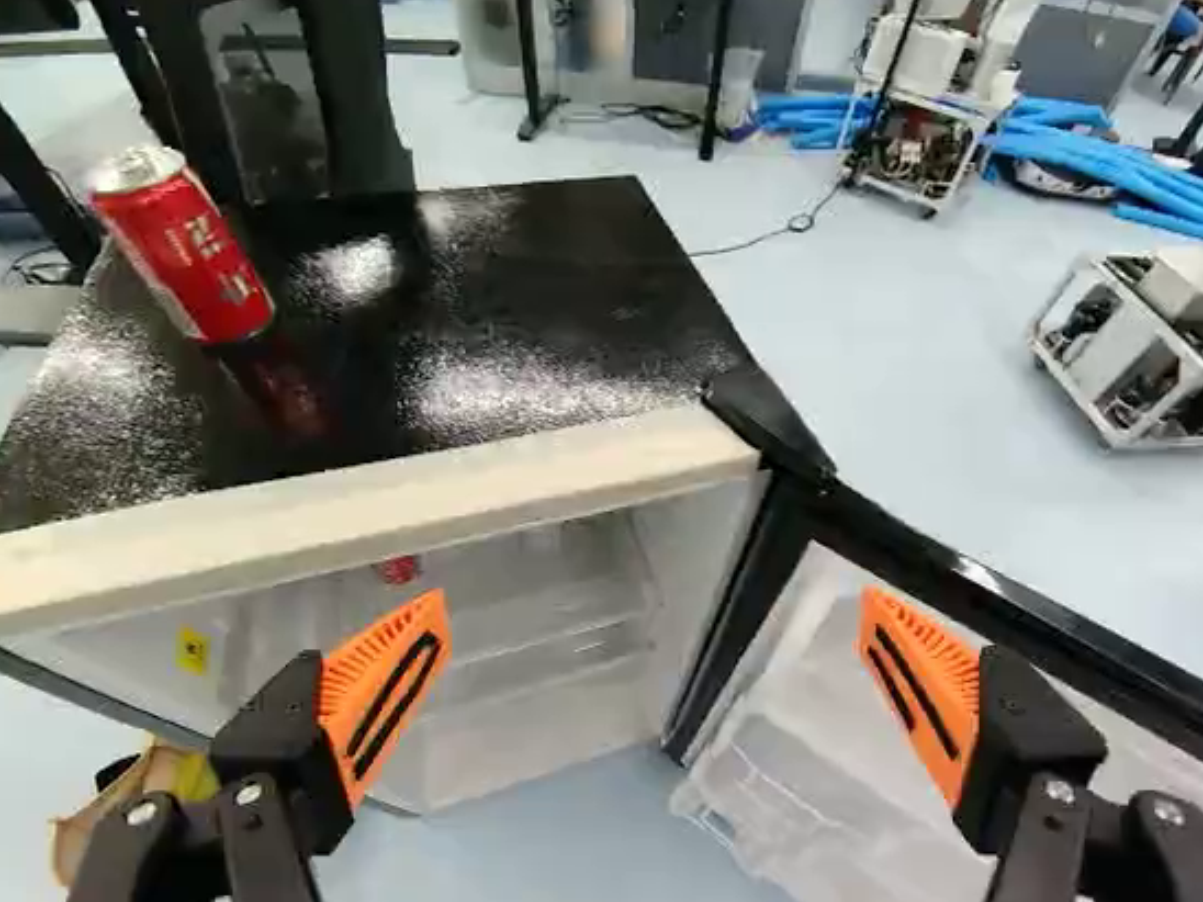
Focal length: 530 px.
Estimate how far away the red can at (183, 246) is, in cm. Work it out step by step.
Real size ≈ 5.6 cm
Edge pixels: (141, 275), (223, 220)
Size in pixels = √((223 - 141)² + (275 - 220)²) = 99 px
Distance from the camera = focal length × real size / size in pixels = 530 × 5.6 / 99 = 30.0 cm
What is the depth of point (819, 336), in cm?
173.0
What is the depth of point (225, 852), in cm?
9.5
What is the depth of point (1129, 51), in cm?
261.5
